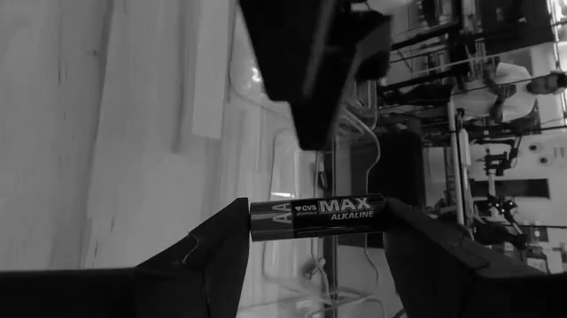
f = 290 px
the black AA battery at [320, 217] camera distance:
10 cm
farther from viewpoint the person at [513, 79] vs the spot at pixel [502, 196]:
the spot at pixel [502, 196]
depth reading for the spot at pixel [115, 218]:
25 cm
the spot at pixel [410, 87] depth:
288 cm
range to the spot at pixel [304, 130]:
12 cm
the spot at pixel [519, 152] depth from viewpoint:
296 cm
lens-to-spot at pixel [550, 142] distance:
296 cm
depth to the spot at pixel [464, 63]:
243 cm
